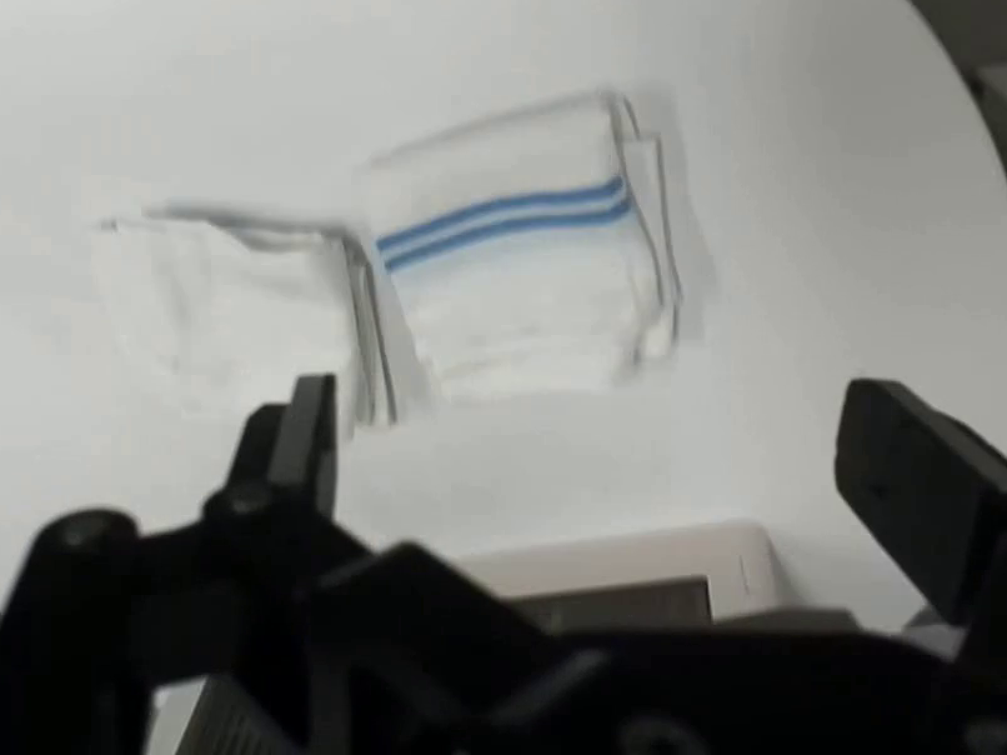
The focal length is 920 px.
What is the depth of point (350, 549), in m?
0.11
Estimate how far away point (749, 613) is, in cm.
59.7
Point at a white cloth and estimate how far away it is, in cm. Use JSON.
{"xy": [514, 228], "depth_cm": 52.8}
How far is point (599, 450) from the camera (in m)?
0.67
